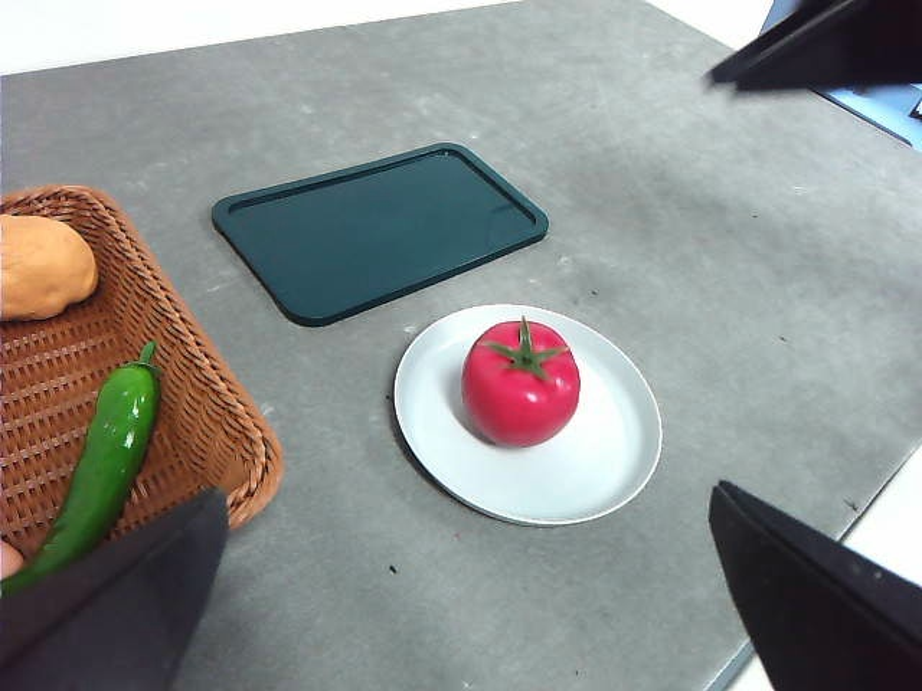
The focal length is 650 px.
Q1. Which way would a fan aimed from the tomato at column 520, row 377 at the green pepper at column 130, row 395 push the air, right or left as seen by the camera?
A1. left

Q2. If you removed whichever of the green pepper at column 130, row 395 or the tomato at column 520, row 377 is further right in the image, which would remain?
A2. the green pepper

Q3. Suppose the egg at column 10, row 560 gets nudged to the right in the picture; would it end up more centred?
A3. yes

